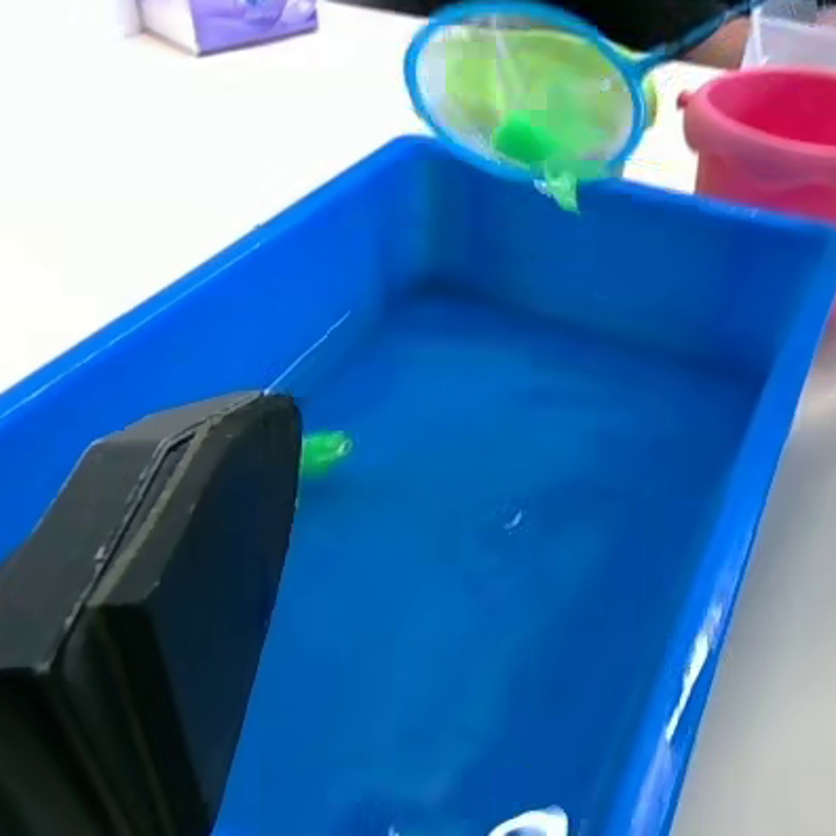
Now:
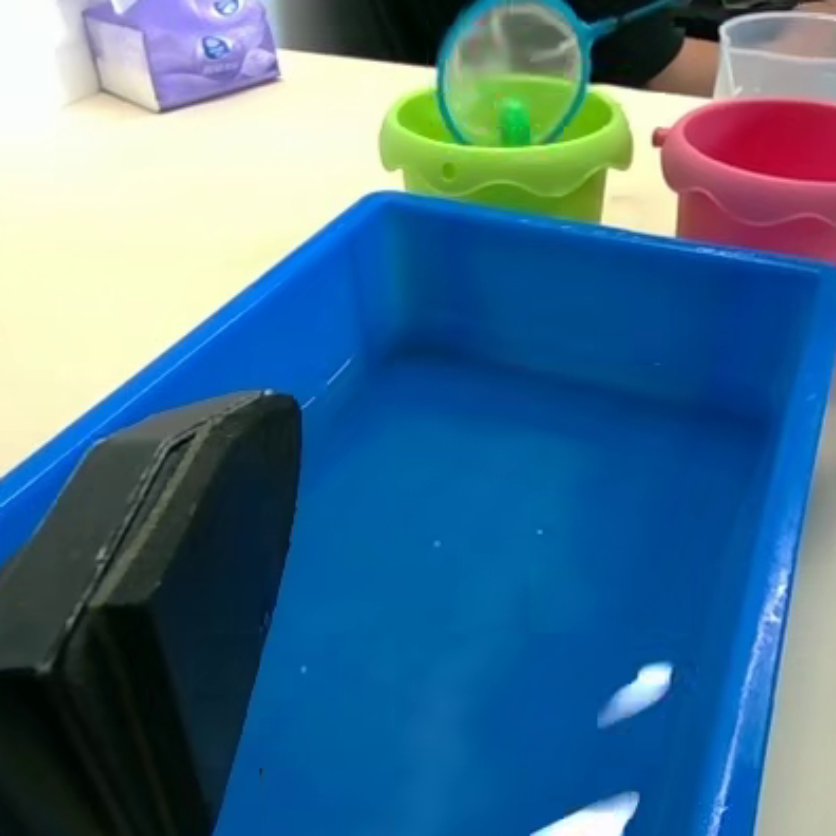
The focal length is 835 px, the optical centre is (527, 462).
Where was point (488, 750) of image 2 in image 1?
[476, 653]
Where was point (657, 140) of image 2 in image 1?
[681, 102]
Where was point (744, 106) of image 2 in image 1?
[768, 75]
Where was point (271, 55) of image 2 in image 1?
[310, 5]
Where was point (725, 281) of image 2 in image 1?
[732, 239]
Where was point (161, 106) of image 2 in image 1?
[201, 49]
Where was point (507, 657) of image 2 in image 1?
[500, 573]
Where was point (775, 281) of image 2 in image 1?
[781, 241]
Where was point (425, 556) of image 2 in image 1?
[429, 479]
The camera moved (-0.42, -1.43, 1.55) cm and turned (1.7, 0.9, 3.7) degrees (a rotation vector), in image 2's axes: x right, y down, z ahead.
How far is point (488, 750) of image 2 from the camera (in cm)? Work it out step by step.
Match in image 1: (476, 653)
Lens distortion: small
Without the rotation = (476, 653) rotated by (-1.7, -0.9, -3.7) degrees = (476, 683)
Shift in y = 683 − 750 = -67 px
Pixels from centre = 683 − 462 = 221 px
Depth = (focal length × move down − pixels from centre × move ahead) ÷ shift = (835 × (-1.43) − 221 × 1.55) ÷ (-67) = (-1194.05 − 342.55) ÷ (-67) = -1536.6 ÷ (-67) = 22.9 cm
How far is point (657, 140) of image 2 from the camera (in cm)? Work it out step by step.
Match in image 1: (681, 102)
Lens distortion: small
Without the rotation = (681, 102) rotated by (-1.7, -0.9, -3.7) degrees = (643, 123)
Shift in y = 123 − 140 = -17 px
Pixels from centre = 123 − 462 = -339 px
Depth = (focal length × move down − pixels from centre × move ahead) ÷ shift = (835 × (-1.43) − (-339) × 1.55) ÷ (-17) = (-1194.05 − (-525.45)) ÷ (-17) = -668.6 ÷ (-17) = 39.3 cm
